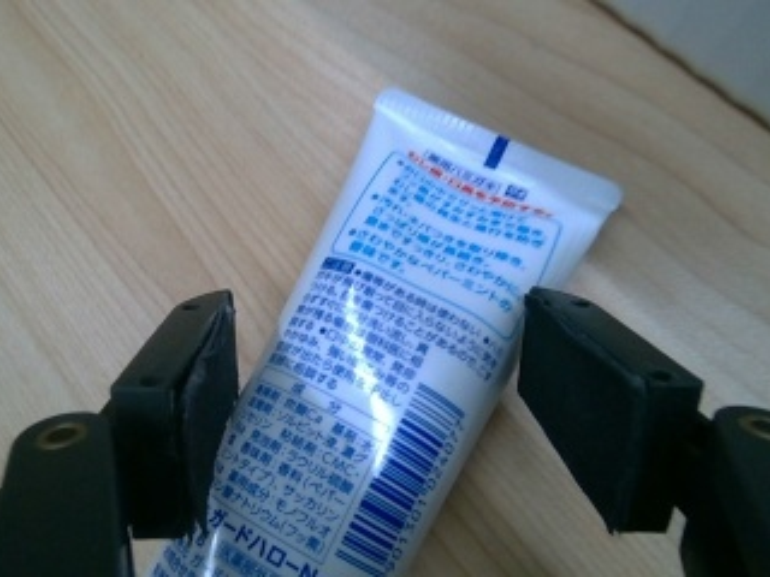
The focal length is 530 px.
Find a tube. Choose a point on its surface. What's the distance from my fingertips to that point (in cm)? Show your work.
Where the fingertips would meet: at (379, 318), depth ≈ 11.2 cm
Tube: at (431, 241), depth ≈ 10.9 cm
Forward = object depth - fingertip depth = 10.9 - 11.2 = -0.3 cm
Right of the fingertips ≈ 1.1 cm
Down from the fingertips ≈ -1.6 cm
Total distance = √(forward² + right² + down²) = √((-0.3)² + 1.1² + (-1.6)²) = 2.0 cm
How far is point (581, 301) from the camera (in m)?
0.086
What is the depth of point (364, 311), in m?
0.098
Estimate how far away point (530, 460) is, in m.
0.113
